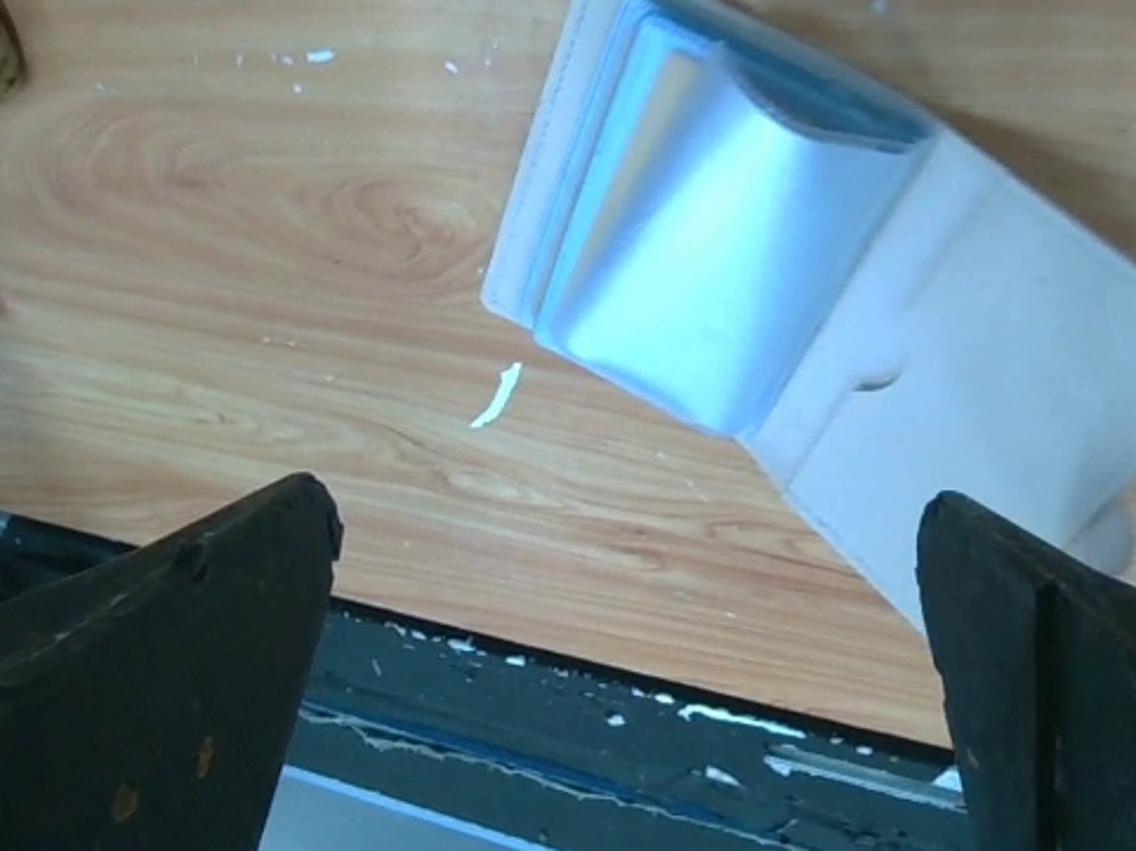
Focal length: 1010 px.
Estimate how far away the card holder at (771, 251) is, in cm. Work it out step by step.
Actual span ≈ 15.8 cm
Edges: (545, 87), (1125, 519)
Span in pixels = sqrt((1125 - 545)^2 + (519 - 87)^2) = 723 px
Depth = focal length * actual span / span in pixels = 1010 * 15.8 / 723 = 22.1 cm
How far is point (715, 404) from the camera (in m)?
0.256
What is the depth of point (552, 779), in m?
0.407
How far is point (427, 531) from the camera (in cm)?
35.0
